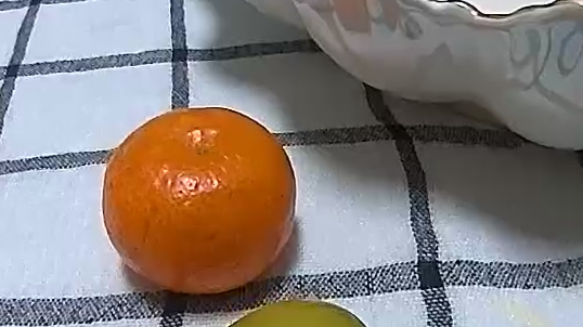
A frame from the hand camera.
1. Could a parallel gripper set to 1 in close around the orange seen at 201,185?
no
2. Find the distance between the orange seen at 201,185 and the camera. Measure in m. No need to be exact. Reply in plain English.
Along the camera's viewing axis, the orange seen at 201,185 is 0.14 m out.
